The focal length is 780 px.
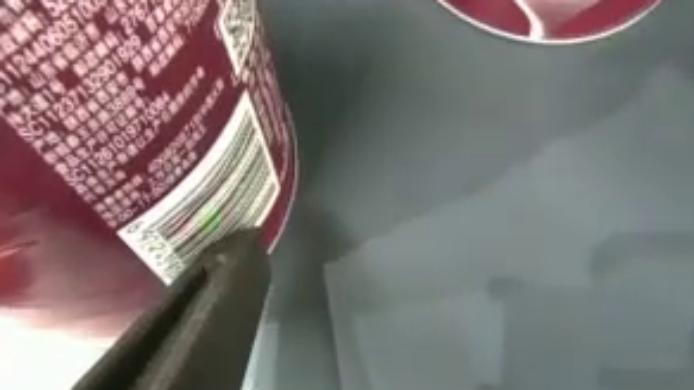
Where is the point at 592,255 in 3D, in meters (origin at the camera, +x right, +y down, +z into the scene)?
(0.047, 0.011, 0.142)

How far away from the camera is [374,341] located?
13.7 centimetres

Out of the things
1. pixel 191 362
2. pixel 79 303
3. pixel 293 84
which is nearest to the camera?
pixel 191 362

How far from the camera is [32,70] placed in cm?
8.1

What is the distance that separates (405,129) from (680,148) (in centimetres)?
5.6

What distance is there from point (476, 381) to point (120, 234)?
0.06 meters

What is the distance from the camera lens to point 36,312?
125 millimetres

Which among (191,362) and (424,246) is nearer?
(191,362)

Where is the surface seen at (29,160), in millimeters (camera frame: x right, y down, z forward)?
(-32, -3, 89)

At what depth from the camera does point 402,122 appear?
0.506 feet

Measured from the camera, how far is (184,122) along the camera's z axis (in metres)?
0.10

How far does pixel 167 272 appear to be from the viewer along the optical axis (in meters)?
0.12

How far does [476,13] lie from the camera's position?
15.8cm

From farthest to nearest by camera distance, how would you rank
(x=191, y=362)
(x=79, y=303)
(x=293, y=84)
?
1. (x=293, y=84)
2. (x=79, y=303)
3. (x=191, y=362)

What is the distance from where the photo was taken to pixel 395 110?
0.15 meters

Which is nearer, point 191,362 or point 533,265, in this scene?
point 191,362

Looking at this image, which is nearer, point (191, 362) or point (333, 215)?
point (191, 362)

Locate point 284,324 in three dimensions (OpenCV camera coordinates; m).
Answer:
(-0.010, 0.023, 0.140)

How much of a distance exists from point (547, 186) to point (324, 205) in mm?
43

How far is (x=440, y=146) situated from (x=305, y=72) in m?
0.03

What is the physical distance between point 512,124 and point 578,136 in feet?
0.04

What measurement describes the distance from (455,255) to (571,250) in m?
0.02

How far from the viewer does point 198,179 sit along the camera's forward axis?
11.0 cm
